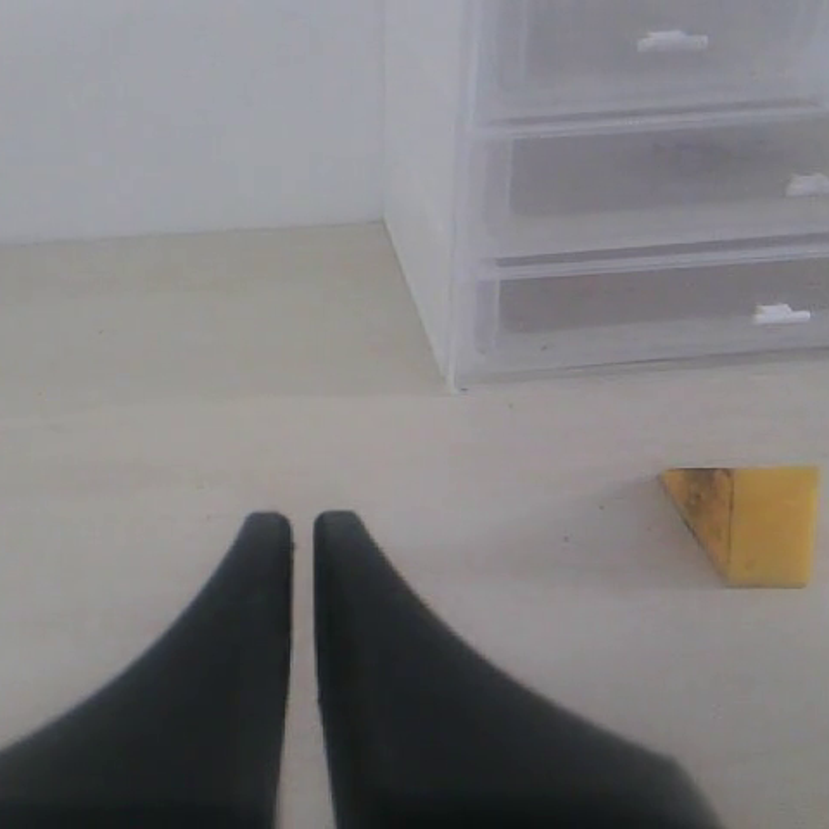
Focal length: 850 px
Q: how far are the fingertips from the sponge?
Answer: 27.9 centimeters
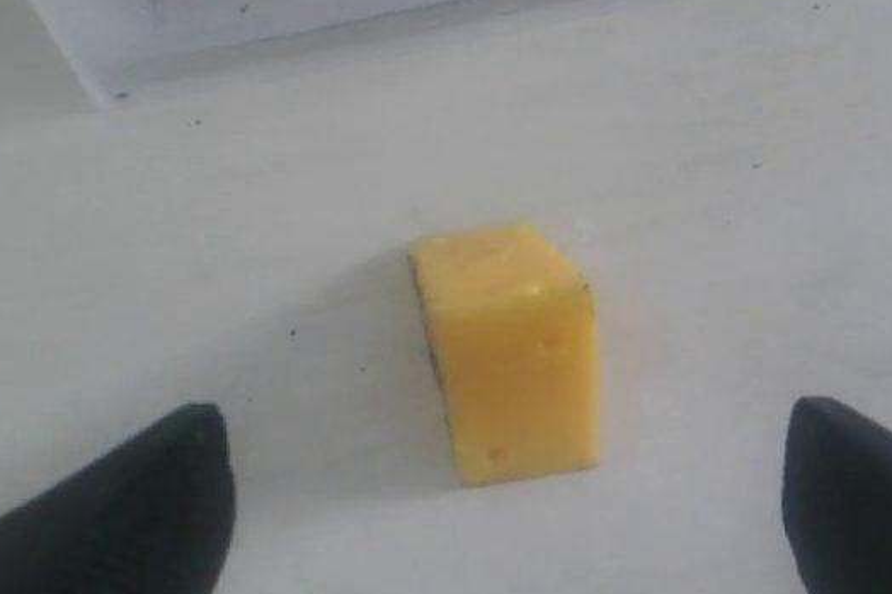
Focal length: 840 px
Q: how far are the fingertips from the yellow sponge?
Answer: 4.2 centimeters
